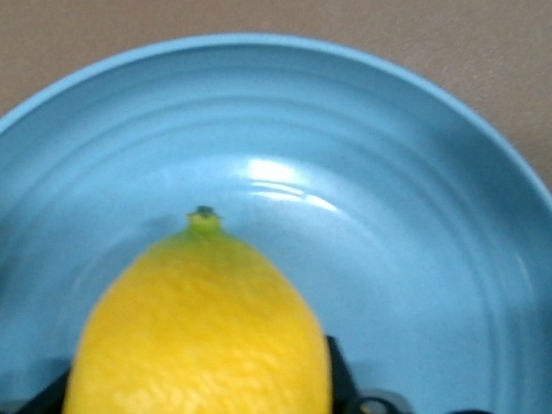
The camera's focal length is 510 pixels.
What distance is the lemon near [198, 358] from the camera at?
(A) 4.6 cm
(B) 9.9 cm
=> (B) 9.9 cm
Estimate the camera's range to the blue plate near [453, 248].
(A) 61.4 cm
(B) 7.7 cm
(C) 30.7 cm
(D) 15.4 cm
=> (D) 15.4 cm
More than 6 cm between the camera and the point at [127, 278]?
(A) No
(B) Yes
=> (B) Yes
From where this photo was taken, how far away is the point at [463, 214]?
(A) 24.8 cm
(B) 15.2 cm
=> (B) 15.2 cm
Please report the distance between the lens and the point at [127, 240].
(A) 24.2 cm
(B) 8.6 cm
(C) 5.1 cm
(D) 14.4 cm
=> (D) 14.4 cm
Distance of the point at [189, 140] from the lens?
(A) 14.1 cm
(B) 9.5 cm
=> (A) 14.1 cm
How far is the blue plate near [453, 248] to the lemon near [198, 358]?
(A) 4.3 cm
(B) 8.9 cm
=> (B) 8.9 cm
